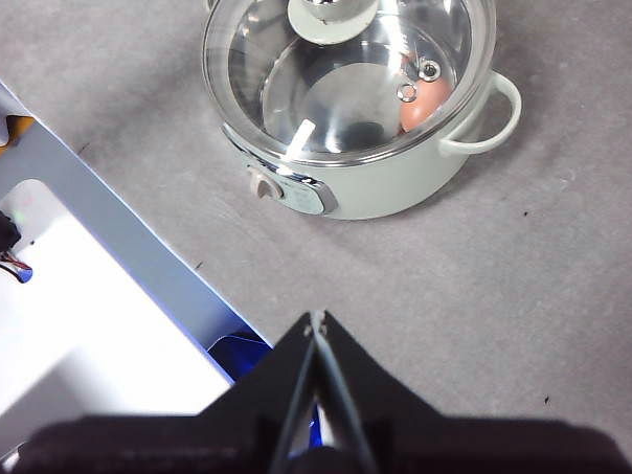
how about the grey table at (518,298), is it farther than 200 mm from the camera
yes
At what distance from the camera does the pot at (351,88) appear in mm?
511
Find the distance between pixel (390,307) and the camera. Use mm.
447
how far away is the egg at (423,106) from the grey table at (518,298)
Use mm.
196
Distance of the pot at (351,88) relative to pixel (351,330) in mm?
258
